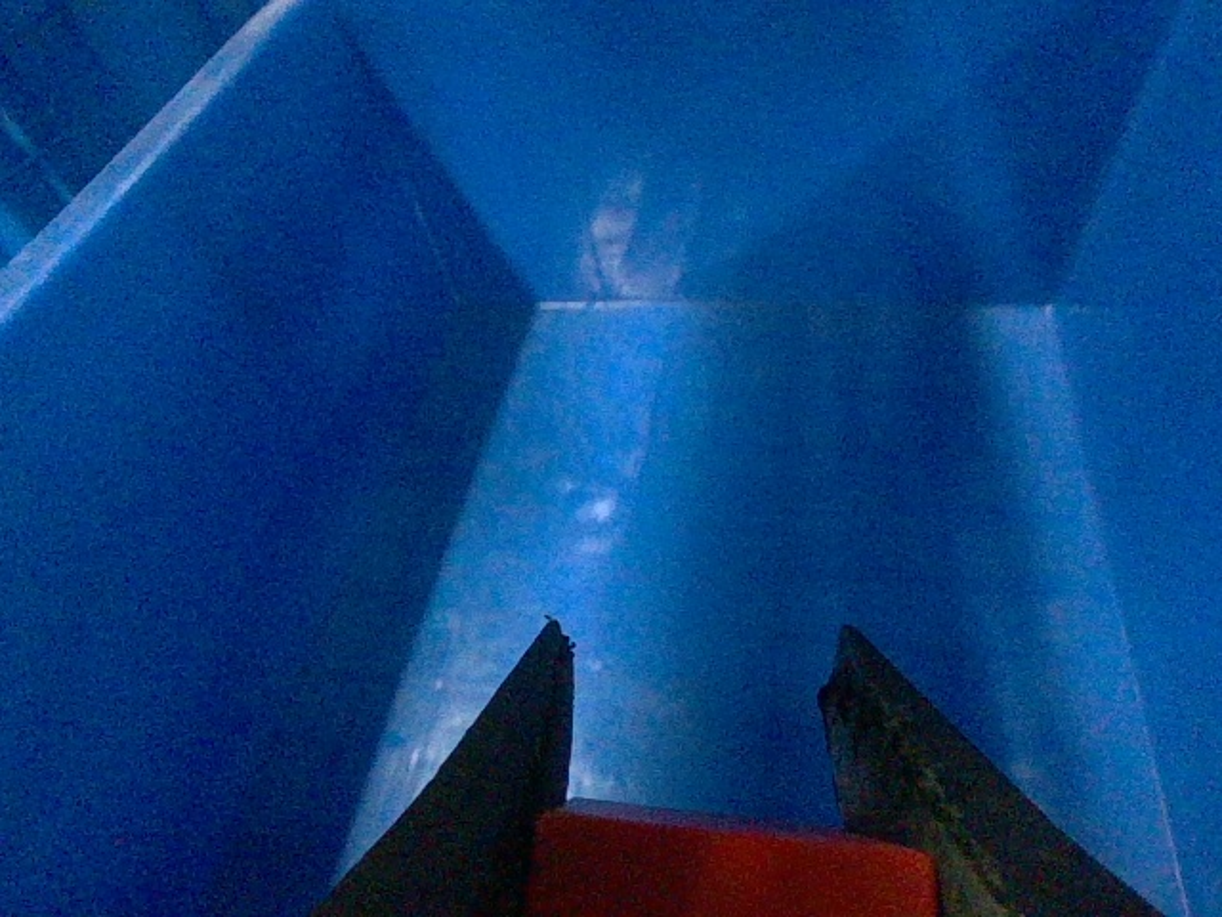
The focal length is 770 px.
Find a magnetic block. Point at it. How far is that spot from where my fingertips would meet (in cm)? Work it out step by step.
Where the fingertips would meet: pixel (695, 652), depth: about 10.1 cm
Magnetic block: pixel (736, 864), depth: about 6.5 cm
Forward = object depth - fingertip depth = 6.5 - 10.1 = -3.6 cm
Right of the fingertips: about 0.0 cm
Down from the fingertips: about 1.0 cm
Straight-line distance = sqrt(forward^2 + right^2 + down^2) = sqrt((-3.6)^2 + 0.0^2 + 1.0^2) = 3.7 cm
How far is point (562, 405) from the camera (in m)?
0.38
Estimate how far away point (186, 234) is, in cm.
25.4
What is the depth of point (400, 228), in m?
0.37
